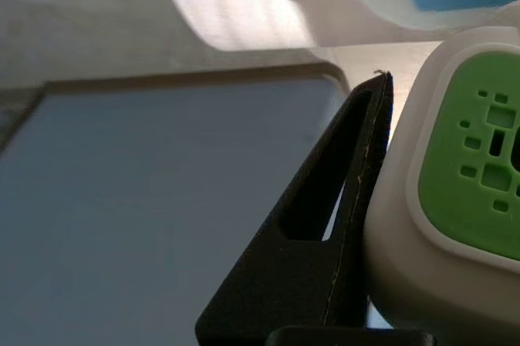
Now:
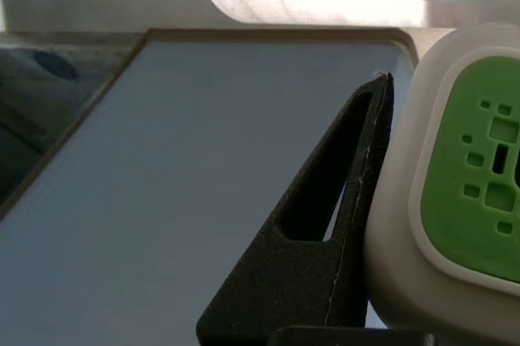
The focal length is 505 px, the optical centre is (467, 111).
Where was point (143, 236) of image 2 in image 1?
[56, 311]
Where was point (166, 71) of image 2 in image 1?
[71, 126]
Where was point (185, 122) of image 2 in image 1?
[98, 179]
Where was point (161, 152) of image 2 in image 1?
[72, 215]
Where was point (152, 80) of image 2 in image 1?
[54, 137]
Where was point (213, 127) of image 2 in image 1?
[132, 181]
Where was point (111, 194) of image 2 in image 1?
[12, 269]
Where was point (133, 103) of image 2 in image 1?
[32, 165]
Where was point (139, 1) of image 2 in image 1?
[32, 52]
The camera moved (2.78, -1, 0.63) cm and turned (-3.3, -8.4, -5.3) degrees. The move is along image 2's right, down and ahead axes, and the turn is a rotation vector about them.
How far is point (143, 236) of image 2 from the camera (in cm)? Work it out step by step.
Match in image 1: (56, 311)
Lens distortion: too large to triangulate
Estimated depth ≈ 107.1 cm
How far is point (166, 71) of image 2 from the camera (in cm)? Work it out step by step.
Match in image 1: (71, 126)
Lens distortion: too large to triangulate
Estimated depth ≈ 141.9 cm
